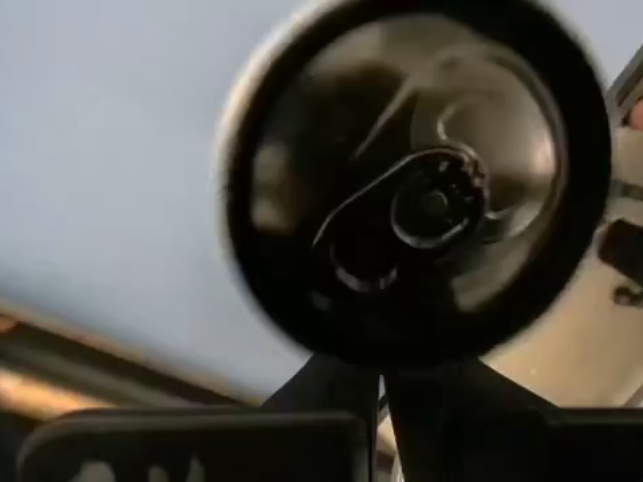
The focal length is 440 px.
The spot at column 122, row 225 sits 20.0 centimetres from the camera.
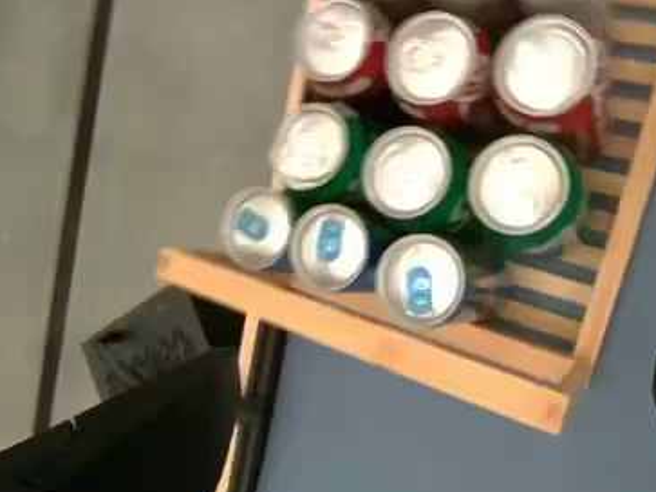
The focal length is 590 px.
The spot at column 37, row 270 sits 173.9 centimetres from the camera.
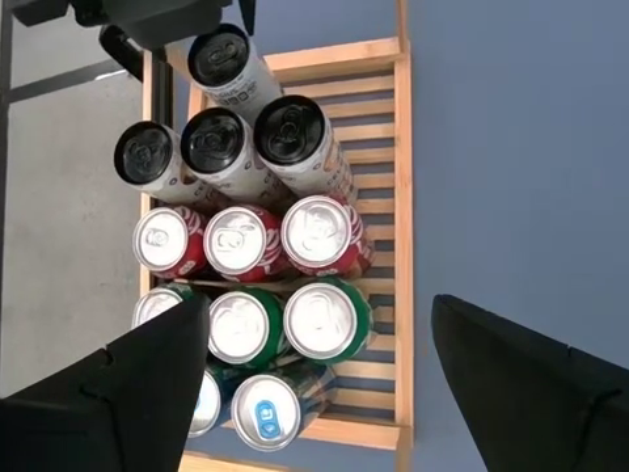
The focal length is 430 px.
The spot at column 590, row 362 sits 7.3 centimetres from the camera.
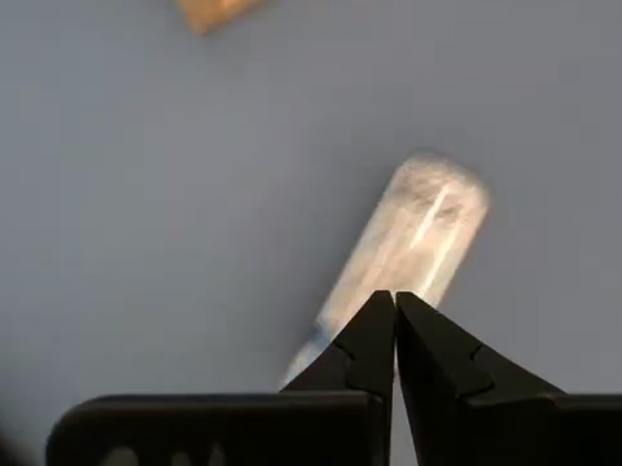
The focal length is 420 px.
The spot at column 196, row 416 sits 3.6 centimetres from the camera.
